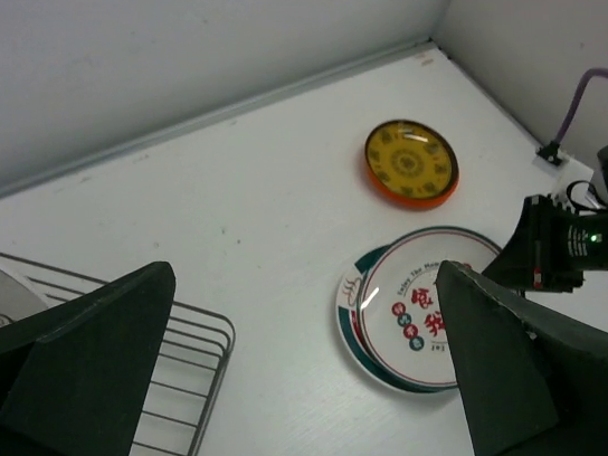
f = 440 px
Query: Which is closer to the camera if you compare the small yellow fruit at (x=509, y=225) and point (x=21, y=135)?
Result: No small yellow fruit in this image
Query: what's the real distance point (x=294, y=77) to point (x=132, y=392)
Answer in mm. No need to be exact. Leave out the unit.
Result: 730
